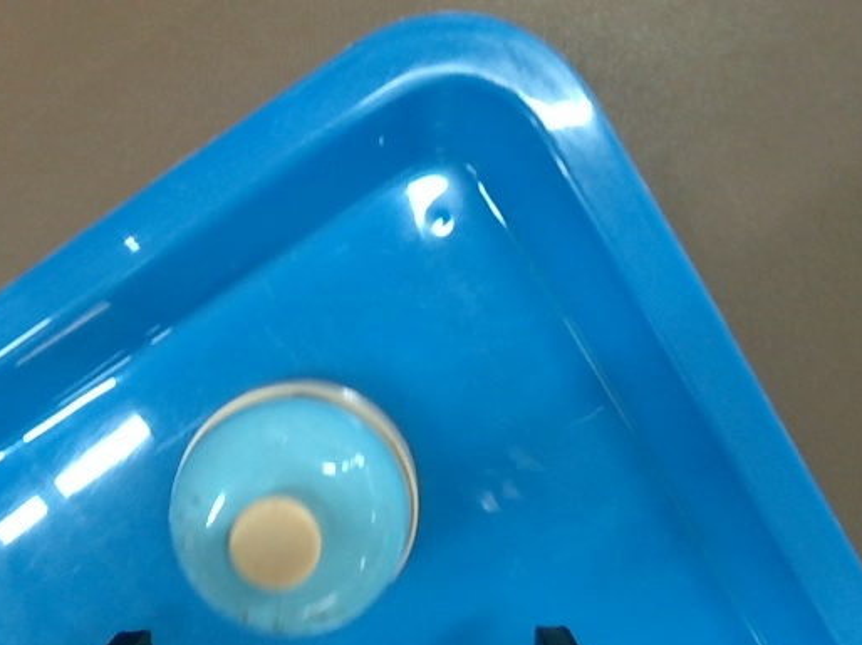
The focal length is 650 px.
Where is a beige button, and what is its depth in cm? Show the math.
Location: (275, 540)
Endpoints: (233, 565), (316, 524)
Size in pixels = sqrt((316 - 233)**2 + (565 - 524)**2) = 93 px
Actual size ~ 2.0 cm
Depth = focal length * actual size / size in pixels = 650 * 2.0 / 93 = 14.0 cm
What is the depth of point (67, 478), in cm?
18.5
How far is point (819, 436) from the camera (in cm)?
18.1
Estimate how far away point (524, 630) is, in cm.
19.0
